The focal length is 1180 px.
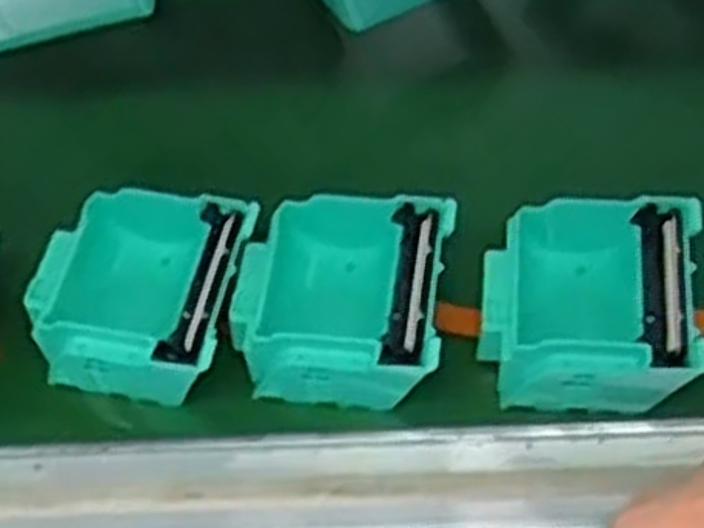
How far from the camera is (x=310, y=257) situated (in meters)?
0.471

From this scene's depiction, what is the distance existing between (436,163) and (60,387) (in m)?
0.180

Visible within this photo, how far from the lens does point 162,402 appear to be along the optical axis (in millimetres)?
454

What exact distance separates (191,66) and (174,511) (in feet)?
0.739

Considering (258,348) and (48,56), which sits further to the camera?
(48,56)

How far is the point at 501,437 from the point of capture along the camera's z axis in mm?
433

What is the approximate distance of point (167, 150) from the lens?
537mm

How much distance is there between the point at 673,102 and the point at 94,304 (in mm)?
261

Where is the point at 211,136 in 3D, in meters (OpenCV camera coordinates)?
(-0.062, -0.057, 0.539)

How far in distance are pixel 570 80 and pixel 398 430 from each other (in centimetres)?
18.3

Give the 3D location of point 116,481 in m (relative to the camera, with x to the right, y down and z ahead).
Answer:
(-0.086, 0.080, 0.437)

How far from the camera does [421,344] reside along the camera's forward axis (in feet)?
1.372

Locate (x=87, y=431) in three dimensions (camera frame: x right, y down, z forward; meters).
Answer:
(-0.100, 0.064, 0.455)

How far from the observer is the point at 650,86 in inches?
20.43

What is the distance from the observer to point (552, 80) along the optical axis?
524mm

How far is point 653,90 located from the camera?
519 mm

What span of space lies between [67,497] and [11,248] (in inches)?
4.69

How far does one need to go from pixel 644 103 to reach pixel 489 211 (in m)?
0.088

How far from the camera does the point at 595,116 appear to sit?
51.5 cm
